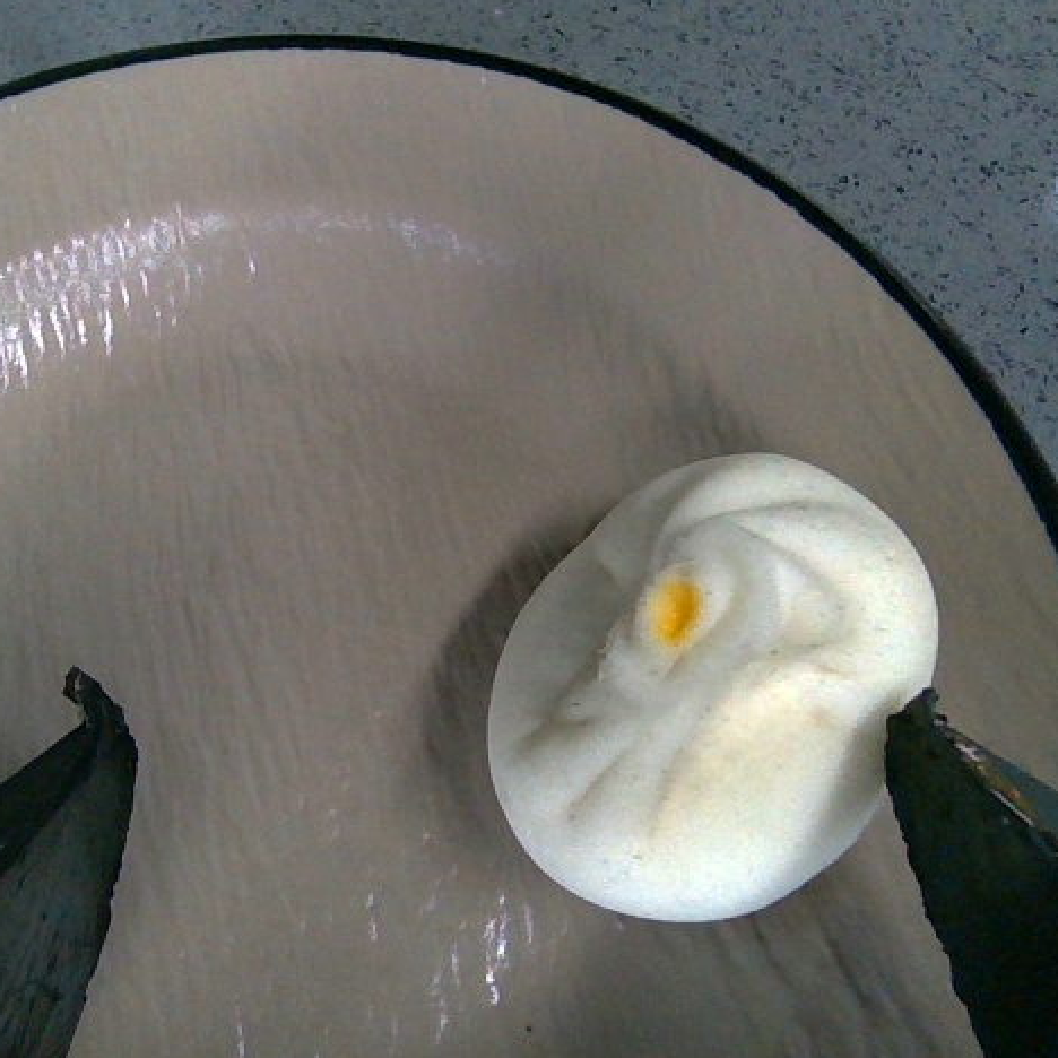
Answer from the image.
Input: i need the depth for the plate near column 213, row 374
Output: 15.6 cm.
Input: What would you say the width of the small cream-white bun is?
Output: 4.5 cm.
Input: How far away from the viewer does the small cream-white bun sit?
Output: 9.7 cm.
